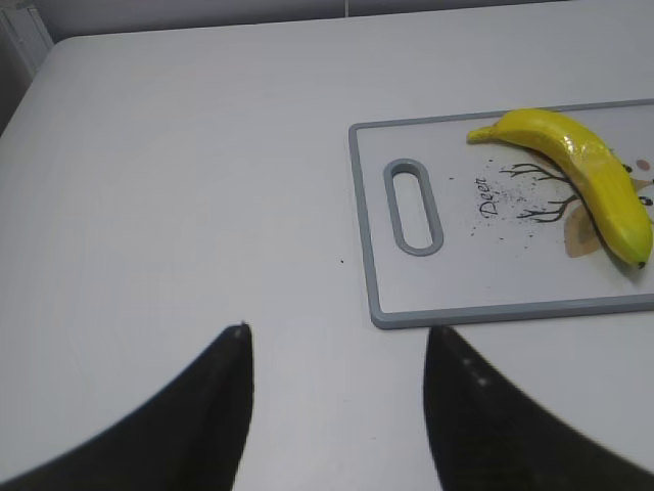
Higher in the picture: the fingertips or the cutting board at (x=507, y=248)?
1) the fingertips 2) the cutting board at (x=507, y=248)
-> 2
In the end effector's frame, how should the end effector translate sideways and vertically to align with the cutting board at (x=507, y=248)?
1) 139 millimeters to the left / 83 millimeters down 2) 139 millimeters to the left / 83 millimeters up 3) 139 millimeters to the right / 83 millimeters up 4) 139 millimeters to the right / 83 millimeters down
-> 4
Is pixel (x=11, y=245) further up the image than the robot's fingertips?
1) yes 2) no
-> 1
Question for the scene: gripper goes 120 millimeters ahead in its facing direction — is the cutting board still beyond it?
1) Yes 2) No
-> 1
